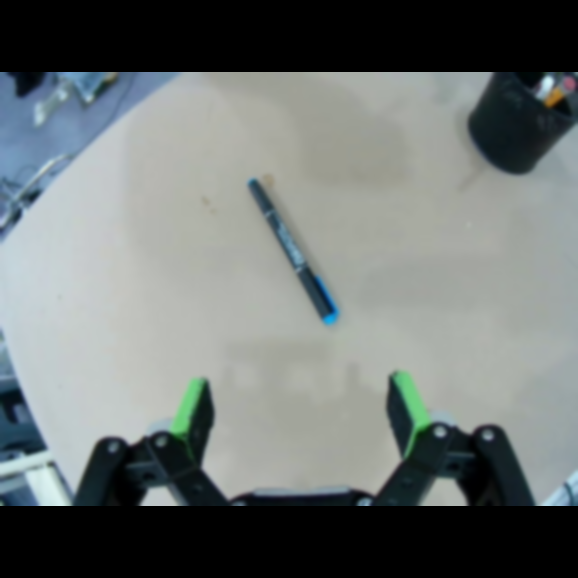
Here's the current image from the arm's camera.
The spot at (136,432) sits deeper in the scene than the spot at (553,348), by 4 cm.
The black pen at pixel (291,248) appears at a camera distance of 25 cm.
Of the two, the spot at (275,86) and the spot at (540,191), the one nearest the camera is the spot at (540,191).
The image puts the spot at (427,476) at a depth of 8 cm.
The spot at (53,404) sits 27 cm from the camera.
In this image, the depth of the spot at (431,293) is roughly 24 cm.
